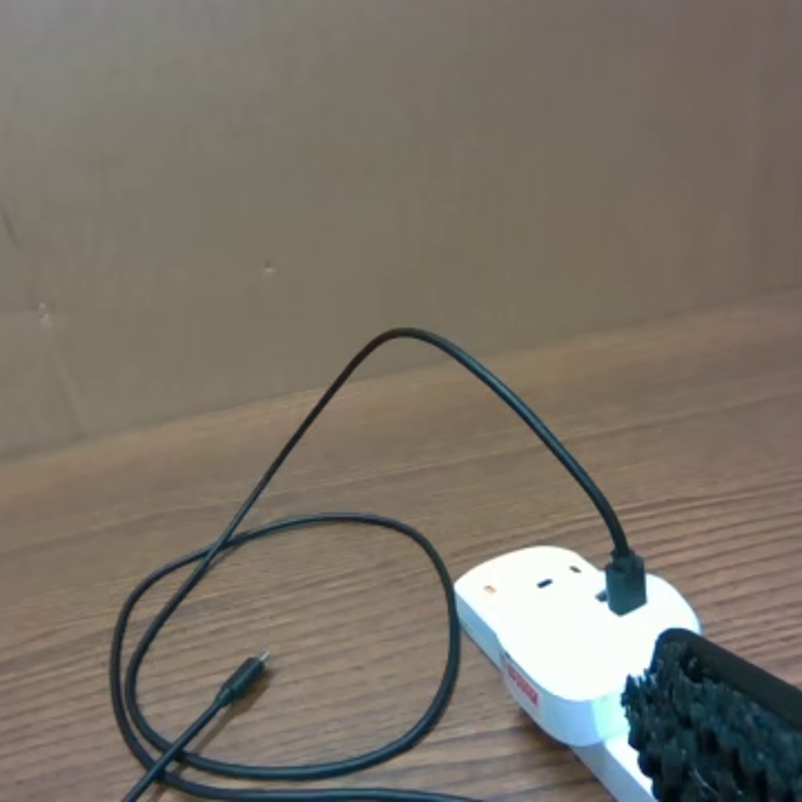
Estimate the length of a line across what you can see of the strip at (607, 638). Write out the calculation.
Physical size ≈ 7.1 cm
Endpoints: (530, 717), (665, 581)
Size in pixels = sqrt((665 - 530)^2 + (717 - 581)^2) = 192 px
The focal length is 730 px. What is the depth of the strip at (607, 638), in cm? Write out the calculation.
Depth = focal length * physical size / size in pixels = 730 * 7.1 / 192 = 27.0 cm
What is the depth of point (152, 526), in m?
0.491
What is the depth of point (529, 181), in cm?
59.2
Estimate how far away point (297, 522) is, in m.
0.459
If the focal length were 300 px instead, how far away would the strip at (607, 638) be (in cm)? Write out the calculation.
Depth = focal length * physical size / size in pixels = 300 * 7.1 / 192 = 11.1 cm
